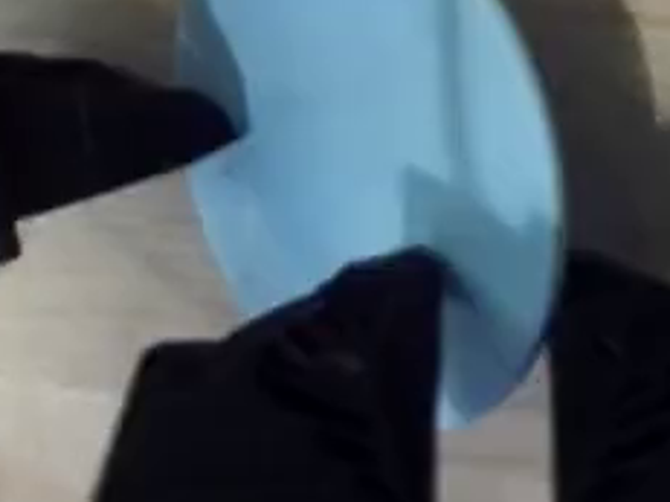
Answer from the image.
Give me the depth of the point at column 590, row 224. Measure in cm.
21.5 centimetres.
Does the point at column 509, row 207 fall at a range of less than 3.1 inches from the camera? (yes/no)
No.
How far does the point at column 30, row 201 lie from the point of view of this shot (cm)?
20.7 centimetres.
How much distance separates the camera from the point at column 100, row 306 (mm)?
302 millimetres.
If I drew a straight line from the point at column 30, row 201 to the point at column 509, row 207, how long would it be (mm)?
90 millimetres.
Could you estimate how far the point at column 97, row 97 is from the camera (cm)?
21.2 centimetres.
